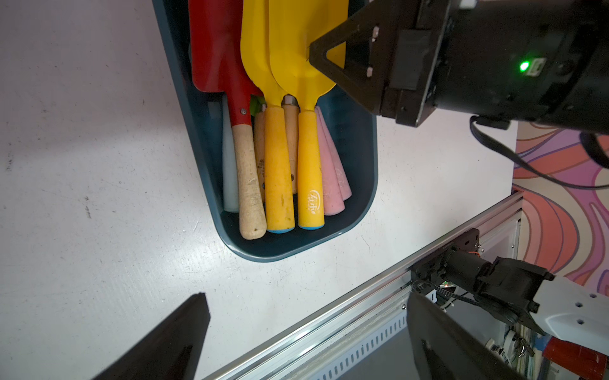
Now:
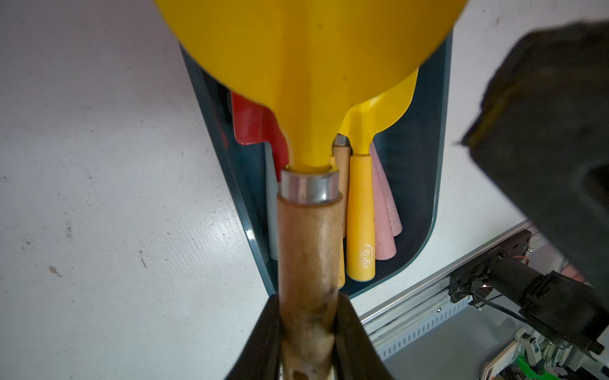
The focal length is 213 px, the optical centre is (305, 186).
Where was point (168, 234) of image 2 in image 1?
[119, 183]
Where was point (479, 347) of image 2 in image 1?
hidden
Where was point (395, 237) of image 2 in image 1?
[344, 200]
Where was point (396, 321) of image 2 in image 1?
[361, 318]
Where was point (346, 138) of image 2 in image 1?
[294, 98]
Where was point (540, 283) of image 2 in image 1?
[488, 269]
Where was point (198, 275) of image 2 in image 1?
[147, 234]
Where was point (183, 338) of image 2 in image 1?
[123, 313]
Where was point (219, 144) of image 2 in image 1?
[174, 66]
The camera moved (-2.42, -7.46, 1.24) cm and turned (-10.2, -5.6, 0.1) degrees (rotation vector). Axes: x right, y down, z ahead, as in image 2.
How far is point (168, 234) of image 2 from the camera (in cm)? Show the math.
In image 1: (119, 183)
Lens distortion: small
Corrected for the turn = (119, 183) rotated by (10.2, 5.6, -0.1) degrees = (150, 147)
Shift in y = 147 − 234 = -87 px
Pixels from centre = 147 − 186 = -39 px
Depth = (focal length × move down − pixels from centre × move ahead) ÷ shift = (213 × (-7.46) − (-39) × 1.24) ÷ (-87) = (-1588.98 − (-48.36)) ÷ (-87) = -1540.62 ÷ (-87) = 17.7 cm
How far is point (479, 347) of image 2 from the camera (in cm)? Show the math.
In image 1: hidden, so can't triangulate
Depth ≈ 53.2 cm
